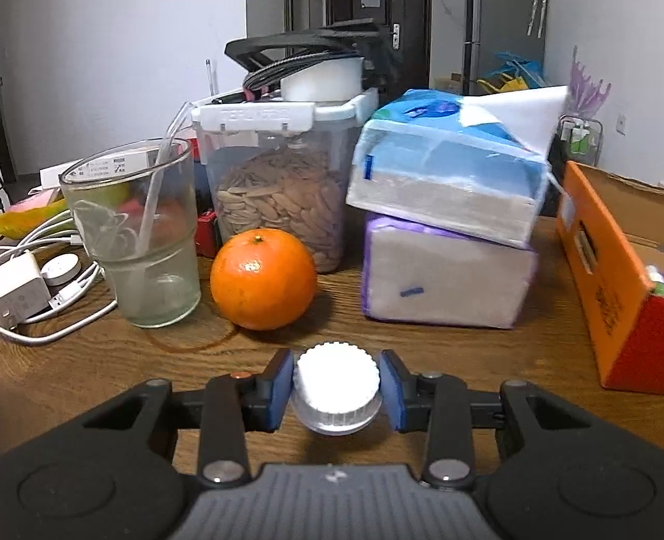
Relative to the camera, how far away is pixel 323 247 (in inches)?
10.91

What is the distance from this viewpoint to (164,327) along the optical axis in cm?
23.8

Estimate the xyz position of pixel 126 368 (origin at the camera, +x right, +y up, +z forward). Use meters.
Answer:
(-0.125, -0.060, 0.207)

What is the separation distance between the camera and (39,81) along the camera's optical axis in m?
2.34

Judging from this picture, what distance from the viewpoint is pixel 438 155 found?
18.5 cm

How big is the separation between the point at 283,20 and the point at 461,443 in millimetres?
3357

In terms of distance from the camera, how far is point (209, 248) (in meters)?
0.30

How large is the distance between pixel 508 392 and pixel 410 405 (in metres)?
0.03

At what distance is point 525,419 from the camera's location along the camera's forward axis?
7.6 cm

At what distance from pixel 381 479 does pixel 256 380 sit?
5.9 cm

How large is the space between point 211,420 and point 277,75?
228mm

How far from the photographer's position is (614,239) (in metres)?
0.19

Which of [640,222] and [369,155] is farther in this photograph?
[640,222]

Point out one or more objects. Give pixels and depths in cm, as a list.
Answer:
- white ribbed bottle cap [336, 387]: 14.2 cm
- nut container [278, 188]: 25.5 cm
- orange cardboard box [650, 333]: 15.0 cm
- wooden table [81, 364]: 20.6 cm
- straw [152, 201]: 19.9 cm

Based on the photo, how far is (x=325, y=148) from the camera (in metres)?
0.23

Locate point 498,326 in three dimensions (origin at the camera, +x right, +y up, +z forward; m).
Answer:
(0.106, -0.037, 0.231)

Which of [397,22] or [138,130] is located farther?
[397,22]

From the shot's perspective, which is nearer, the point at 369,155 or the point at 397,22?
the point at 369,155
